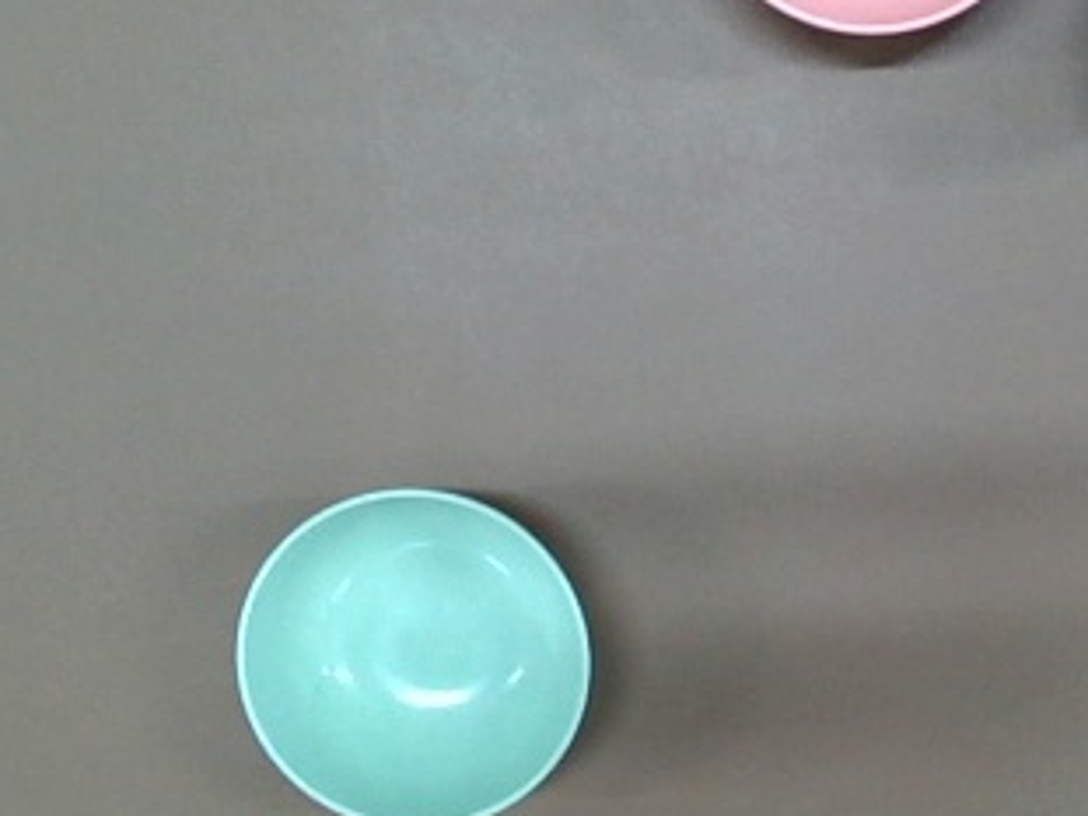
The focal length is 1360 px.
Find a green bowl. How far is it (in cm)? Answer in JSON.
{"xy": [414, 646], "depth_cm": 56.5}
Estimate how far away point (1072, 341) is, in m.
0.549
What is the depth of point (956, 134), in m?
0.539
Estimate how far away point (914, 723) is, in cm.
57.2
